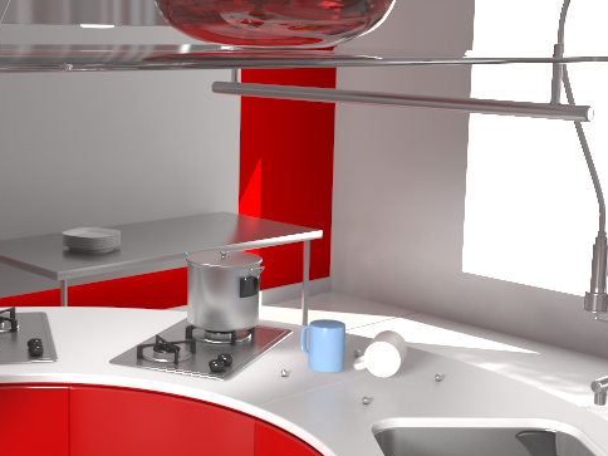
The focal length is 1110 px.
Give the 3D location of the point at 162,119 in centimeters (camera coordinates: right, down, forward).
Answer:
(-72, -55, 562)

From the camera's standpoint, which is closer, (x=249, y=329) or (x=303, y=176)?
(x=249, y=329)

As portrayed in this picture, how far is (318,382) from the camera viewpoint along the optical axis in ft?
8.12

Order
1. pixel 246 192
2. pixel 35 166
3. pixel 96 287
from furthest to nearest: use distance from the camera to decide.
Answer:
pixel 246 192 > pixel 96 287 > pixel 35 166

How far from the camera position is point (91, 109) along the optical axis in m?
5.28

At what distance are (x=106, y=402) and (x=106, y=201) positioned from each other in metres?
3.06

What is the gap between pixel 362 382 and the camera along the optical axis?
2.49 m

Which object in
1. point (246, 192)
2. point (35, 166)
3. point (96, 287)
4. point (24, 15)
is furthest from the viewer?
point (246, 192)

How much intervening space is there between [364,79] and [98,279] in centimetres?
225

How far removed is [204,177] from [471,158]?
1.56m

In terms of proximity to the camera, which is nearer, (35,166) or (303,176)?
(35,166)

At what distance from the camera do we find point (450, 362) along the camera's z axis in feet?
8.76

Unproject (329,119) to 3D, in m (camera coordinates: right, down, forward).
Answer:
(0.16, -0.67, 6.98)

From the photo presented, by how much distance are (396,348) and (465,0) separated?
13.7 feet

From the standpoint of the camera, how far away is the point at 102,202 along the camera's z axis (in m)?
5.41

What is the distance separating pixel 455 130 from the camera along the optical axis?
640cm

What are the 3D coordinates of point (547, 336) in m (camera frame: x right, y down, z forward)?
(1.29, 0.58, 6.15)

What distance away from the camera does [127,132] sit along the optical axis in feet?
17.9

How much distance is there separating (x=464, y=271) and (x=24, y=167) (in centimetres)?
266

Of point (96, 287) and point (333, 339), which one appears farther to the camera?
point (96, 287)

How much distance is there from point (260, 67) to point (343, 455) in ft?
5.09

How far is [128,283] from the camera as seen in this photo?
599 cm

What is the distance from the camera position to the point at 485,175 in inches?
256
